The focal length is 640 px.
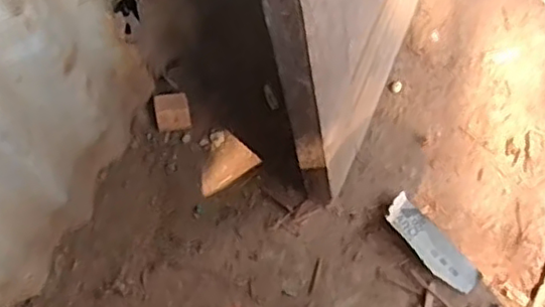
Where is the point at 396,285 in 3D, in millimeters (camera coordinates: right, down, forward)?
(115, 124, 608)

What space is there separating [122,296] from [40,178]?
0.153 metres

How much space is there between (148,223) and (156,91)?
14.4cm

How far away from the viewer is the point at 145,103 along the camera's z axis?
67.7 centimetres

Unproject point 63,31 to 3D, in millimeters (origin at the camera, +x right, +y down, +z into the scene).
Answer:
(-159, -93, 480)

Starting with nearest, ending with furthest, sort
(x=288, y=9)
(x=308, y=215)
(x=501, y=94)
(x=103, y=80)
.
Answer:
(x=288, y=9), (x=103, y=80), (x=308, y=215), (x=501, y=94)

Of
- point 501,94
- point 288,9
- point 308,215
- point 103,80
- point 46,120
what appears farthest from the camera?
point 501,94

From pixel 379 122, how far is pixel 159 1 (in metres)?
0.262

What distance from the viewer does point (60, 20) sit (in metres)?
0.473

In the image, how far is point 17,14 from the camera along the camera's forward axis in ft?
1.363

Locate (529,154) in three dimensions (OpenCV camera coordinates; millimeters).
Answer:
(264, 1, 683)

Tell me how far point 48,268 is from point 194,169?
0.577 feet

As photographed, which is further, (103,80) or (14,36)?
(103,80)

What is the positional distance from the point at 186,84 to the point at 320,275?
0.803ft

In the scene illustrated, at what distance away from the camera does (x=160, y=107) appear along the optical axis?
0.665m

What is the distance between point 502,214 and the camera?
25.52 inches

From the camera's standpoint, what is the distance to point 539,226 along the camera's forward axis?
0.645 meters

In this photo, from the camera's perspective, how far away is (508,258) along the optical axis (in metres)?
0.627

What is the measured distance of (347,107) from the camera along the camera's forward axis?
0.582 meters

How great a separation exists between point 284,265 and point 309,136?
153mm

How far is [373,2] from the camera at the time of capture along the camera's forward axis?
2.014ft

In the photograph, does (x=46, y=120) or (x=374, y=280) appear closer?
(x=46, y=120)

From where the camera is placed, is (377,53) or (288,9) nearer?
(288,9)
